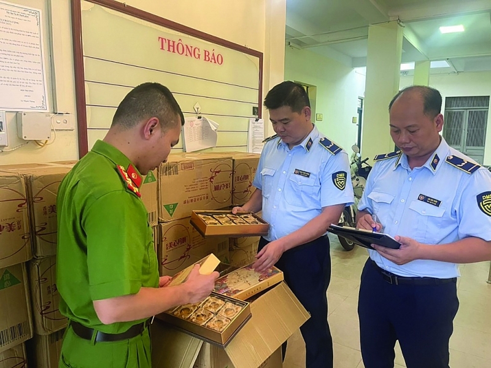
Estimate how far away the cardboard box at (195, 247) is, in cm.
168.4
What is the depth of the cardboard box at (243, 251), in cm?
213.1
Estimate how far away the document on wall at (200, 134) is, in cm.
225.4
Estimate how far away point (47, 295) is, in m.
1.232
